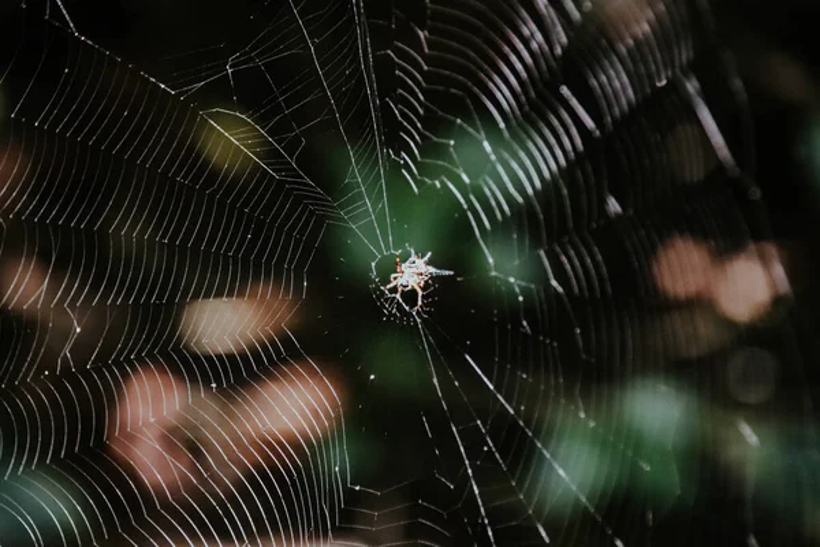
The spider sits 20.9 cm from the camera.
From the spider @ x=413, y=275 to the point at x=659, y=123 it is 8.1 cm.
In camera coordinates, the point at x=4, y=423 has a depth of 18.3 cm.
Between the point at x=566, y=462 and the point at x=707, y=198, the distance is 6.2 cm.
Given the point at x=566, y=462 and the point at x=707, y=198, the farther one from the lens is the point at x=566, y=462.
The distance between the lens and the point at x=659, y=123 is 13.8 cm.
